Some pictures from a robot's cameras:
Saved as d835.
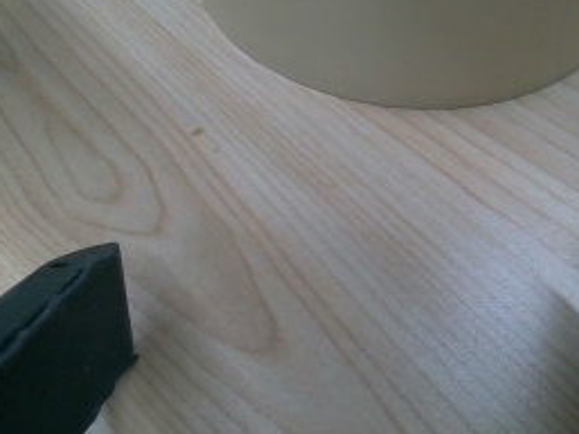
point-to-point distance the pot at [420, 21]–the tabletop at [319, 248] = 5 centimetres
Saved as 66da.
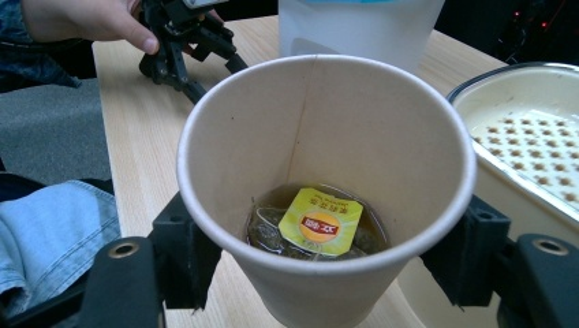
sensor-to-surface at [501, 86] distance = 18 centimetres
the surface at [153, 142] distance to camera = 31 centimetres
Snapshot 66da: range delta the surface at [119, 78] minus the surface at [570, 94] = 21 centimetres
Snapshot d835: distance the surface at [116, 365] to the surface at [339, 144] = 7 centimetres
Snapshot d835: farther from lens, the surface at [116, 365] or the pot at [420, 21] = the pot at [420, 21]
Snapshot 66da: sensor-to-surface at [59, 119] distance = 134 centimetres
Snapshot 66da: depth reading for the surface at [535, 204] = 12 centimetres
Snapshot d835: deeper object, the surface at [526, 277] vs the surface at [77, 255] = the surface at [526, 277]
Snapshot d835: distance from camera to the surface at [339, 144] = 12 centimetres
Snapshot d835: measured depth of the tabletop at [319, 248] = 11 centimetres
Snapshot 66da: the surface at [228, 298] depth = 20 centimetres
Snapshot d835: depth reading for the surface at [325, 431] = 9 centimetres
